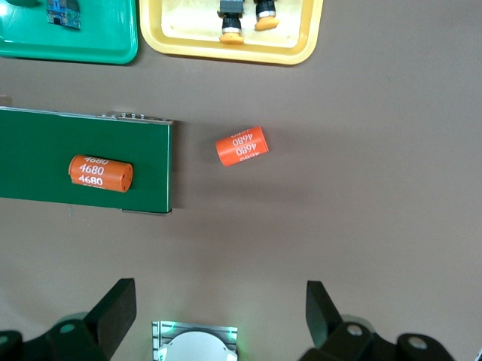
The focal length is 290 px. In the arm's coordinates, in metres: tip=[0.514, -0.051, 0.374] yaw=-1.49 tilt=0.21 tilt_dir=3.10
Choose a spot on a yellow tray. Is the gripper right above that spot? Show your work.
Yellow tray: at (176, 26)
Where the gripper would land: (238, 153)
Error right in the picture ≈ -0.095 m
Error up in the picture ≈ 0.196 m
Picture right, in the arm's axes = (cos(yaw), sin(yaw)) = (cos(-1.49), sin(-1.49)) = (0.081, -0.997)
Picture up, in the arm's axes = (-sin(yaw), cos(yaw)) = (0.997, 0.081)
Move = error right · picture right + error up · picture up = -0.095 · (0.081, -0.997) + 0.196 · (0.997, 0.081) = (0.188, 0.111) m
New position = tip + move = (0.514, -0.051) + (0.188, 0.111) = (0.702, 0.060) m
Distance to move = √(0.188² + 0.111²) = 0.218 m
Lined up (within 0.02 m)? 0.218 ≥ 0.02, so no
